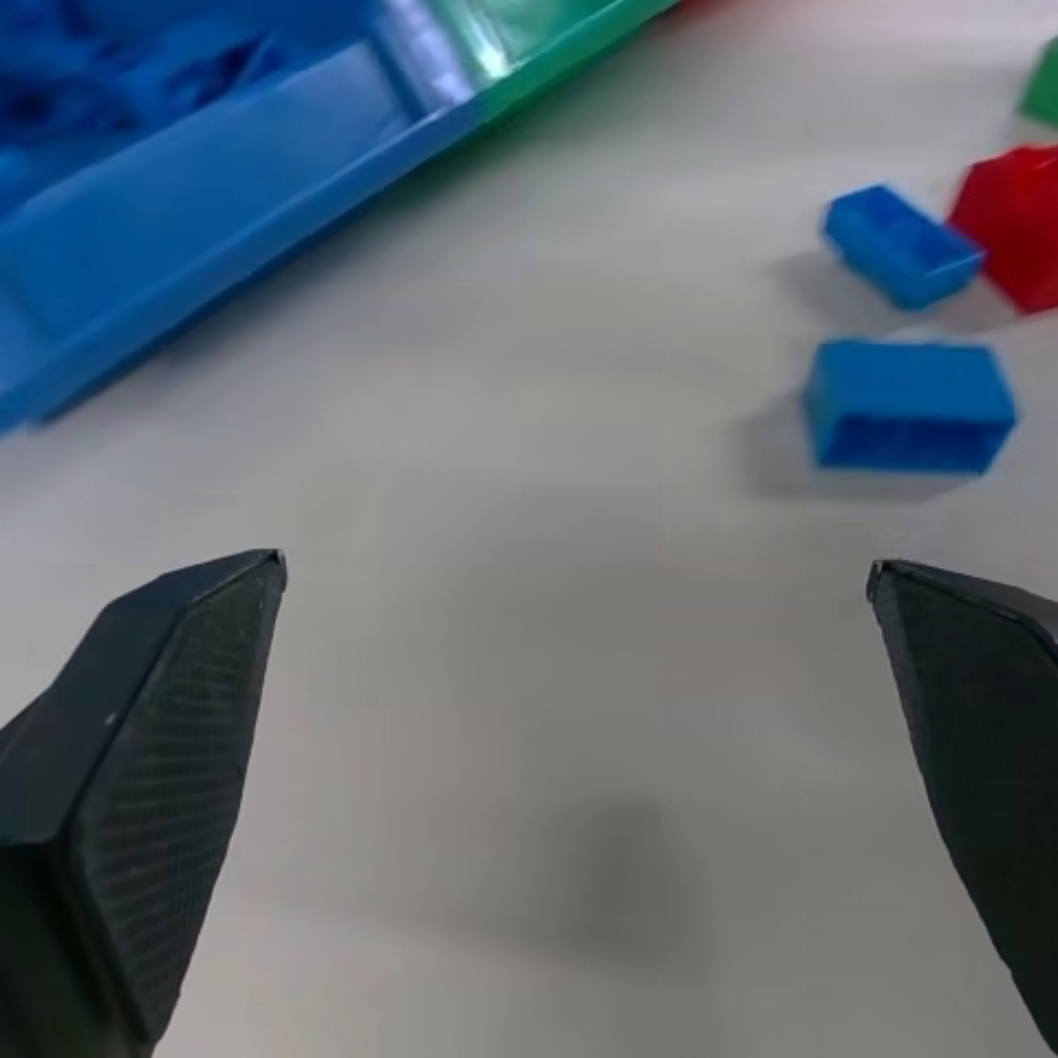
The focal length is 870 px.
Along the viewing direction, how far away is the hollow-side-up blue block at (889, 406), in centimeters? Close to 16.0 cm.
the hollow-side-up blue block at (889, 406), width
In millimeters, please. Roughly 25 mm.
